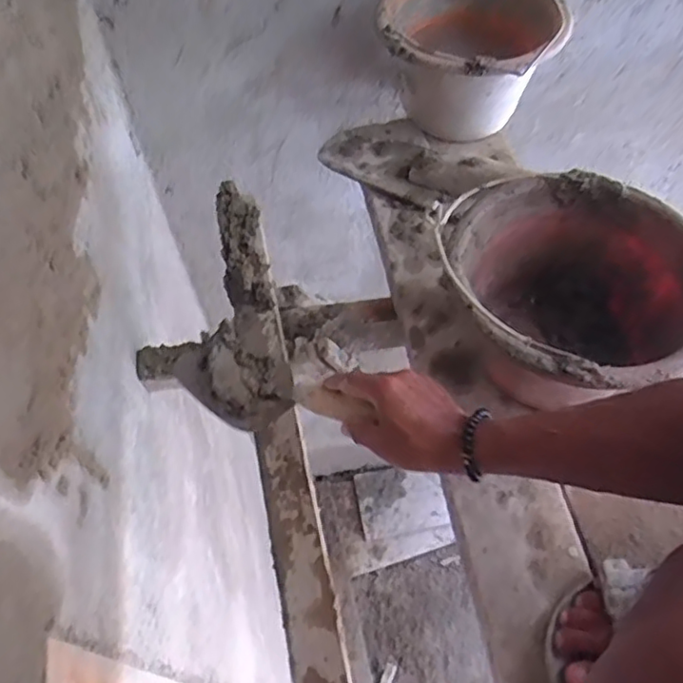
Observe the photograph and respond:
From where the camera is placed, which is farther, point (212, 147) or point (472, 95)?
point (212, 147)

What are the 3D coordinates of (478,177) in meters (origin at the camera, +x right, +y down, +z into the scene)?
(0.183, -0.220, 0.830)

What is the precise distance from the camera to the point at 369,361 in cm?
84.6

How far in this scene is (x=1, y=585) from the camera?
391 millimetres

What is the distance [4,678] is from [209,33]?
34.39 inches

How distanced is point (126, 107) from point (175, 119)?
83mm

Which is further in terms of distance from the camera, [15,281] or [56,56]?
[56,56]

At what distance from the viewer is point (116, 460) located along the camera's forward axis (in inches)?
26.88

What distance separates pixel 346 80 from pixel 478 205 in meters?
0.548

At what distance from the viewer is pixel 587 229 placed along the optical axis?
27.62 inches

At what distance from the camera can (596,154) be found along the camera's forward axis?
58.80 inches

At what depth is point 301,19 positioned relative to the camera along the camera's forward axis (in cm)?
95.4

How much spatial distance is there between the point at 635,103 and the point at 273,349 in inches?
44.18

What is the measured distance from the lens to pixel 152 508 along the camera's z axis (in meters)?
0.808

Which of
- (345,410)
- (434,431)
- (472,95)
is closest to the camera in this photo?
(434,431)

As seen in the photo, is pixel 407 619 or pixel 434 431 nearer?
pixel 434 431

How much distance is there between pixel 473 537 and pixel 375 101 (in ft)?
2.597

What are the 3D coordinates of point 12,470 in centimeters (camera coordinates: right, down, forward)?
(-22.2, 8.6, 43.2)

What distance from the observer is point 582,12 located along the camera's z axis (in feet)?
3.588

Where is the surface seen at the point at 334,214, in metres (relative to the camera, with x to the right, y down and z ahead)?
(-0.015, -0.276, 1.351)

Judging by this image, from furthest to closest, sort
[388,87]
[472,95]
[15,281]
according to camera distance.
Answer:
[388,87]
[472,95]
[15,281]

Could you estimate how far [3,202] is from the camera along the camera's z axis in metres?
0.472

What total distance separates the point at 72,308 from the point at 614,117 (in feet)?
4.208
